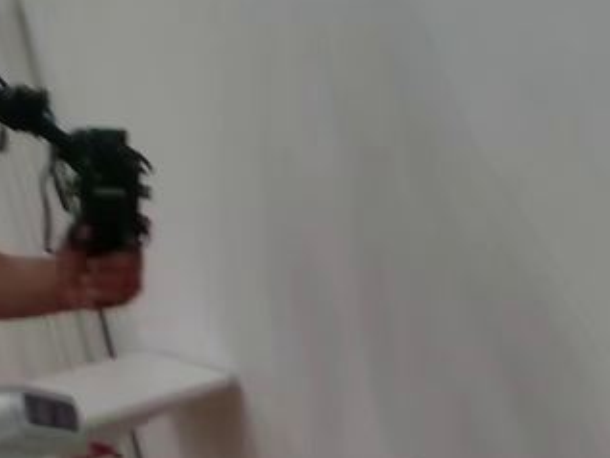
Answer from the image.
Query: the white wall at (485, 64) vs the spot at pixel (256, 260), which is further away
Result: the spot at pixel (256, 260)
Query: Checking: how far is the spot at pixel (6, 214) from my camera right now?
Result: ~317 centimetres
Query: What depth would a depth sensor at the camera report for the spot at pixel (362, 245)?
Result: ~140 centimetres
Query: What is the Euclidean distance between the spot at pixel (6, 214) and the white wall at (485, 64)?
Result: ~234 centimetres
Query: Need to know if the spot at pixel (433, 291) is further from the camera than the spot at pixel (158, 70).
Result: no
